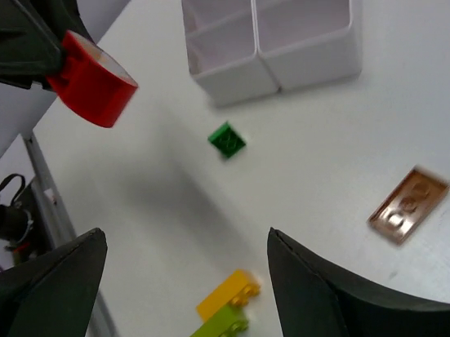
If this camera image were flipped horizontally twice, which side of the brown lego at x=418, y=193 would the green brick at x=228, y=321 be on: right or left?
left
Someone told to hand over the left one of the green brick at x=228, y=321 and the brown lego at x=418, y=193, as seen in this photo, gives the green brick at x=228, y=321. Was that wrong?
no
